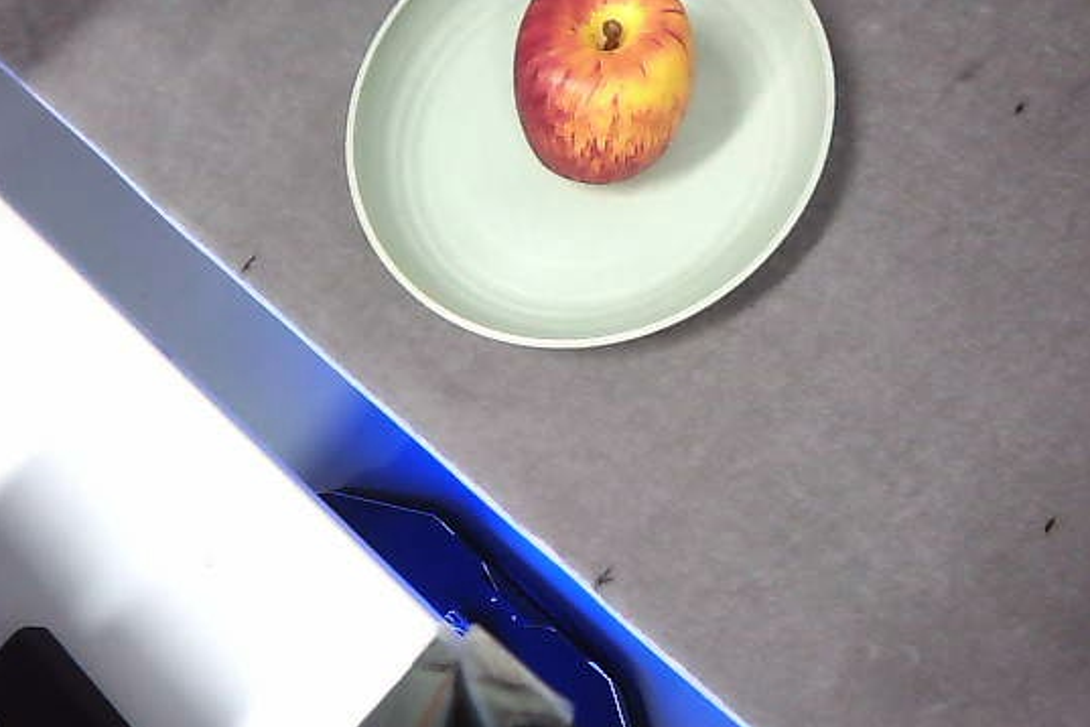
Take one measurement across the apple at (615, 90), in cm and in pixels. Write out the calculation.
Real span ≈ 6.4 cm
Edges: (516, 90), (689, 90)
Span in pixels = 689 − 516 = 173 px
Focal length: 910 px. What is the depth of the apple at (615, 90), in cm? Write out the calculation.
Distance = focal length × real span / span in pixels = 910 × 6.4 / 173 = 33.7 cm
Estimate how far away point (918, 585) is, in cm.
34.3
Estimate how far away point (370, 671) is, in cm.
38.1
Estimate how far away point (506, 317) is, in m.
0.39
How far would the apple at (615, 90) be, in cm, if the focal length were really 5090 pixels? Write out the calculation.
Distance = focal length × real span / span in pixels = 5090 × 6.4 / 173 = 188.3 cm
